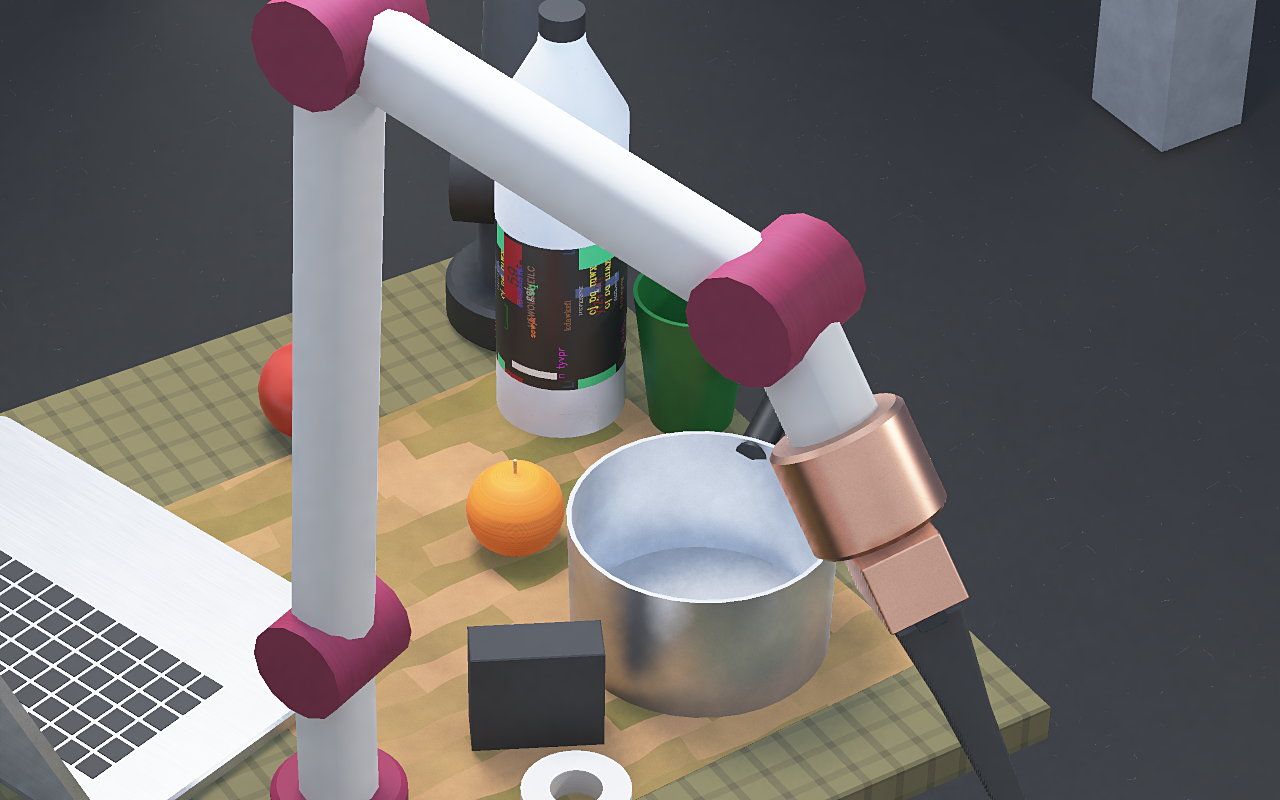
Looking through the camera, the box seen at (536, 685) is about 243 cm away.
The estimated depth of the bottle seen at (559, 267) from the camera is 263 cm.
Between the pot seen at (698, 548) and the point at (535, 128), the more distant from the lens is the pot seen at (698, 548).
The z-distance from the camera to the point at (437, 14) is 472 cm.
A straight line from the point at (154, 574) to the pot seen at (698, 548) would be 35 cm long.
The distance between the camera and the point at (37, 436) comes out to 269 cm.
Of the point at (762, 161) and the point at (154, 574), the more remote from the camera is the point at (762, 161).
